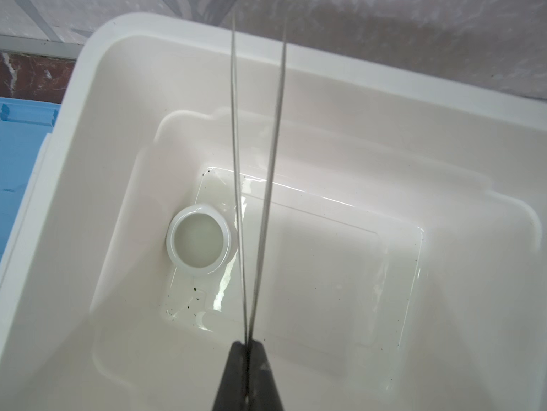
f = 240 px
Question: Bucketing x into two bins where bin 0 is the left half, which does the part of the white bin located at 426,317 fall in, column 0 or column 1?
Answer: Column 1

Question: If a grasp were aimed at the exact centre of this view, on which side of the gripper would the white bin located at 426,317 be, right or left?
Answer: Right

